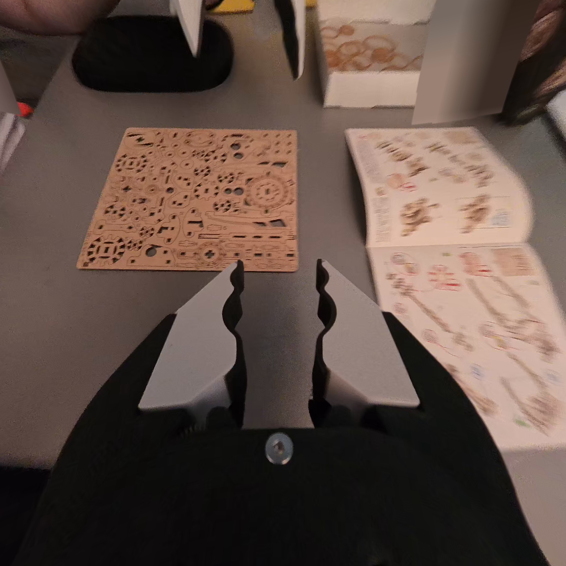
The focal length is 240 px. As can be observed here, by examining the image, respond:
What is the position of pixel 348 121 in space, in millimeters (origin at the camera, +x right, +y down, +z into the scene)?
(73, -182, 267)

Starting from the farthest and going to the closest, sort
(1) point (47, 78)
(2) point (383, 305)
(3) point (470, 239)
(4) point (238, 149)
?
(1) point (47, 78), (4) point (238, 149), (3) point (470, 239), (2) point (383, 305)

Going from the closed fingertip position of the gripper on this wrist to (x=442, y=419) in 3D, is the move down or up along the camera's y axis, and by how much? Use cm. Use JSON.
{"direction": "down", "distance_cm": 4.7}

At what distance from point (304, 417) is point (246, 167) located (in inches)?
8.87

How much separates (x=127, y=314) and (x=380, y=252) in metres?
0.212

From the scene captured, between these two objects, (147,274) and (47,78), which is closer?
(147,274)

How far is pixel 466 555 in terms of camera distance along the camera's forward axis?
3.8 centimetres

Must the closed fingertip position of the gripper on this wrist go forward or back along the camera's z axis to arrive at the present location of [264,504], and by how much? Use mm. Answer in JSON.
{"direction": "back", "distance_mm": 110}

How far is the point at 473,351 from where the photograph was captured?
0.582 ft

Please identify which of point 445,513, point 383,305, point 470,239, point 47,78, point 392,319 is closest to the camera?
point 445,513

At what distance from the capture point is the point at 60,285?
0.190m

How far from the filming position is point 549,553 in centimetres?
13.8

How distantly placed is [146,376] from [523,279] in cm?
27.4

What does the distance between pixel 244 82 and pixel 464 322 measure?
1.144 ft

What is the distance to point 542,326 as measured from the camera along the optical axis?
0.185 m

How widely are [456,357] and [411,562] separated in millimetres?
176

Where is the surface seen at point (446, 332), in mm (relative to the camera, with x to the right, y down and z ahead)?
(125, 38, 182)

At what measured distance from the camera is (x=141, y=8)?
343 millimetres

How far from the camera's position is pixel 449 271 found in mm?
199

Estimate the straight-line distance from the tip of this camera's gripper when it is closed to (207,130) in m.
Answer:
0.199

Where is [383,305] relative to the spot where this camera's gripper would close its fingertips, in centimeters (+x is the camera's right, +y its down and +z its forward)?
(8.2, 3.1, 3.5)

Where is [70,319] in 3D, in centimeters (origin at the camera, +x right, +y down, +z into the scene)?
(-16.2, 2.8, 18.0)

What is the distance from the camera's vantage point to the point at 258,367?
0.171 m

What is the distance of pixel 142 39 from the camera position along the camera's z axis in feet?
0.926

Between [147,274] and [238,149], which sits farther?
[238,149]

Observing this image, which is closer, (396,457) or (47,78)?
(396,457)
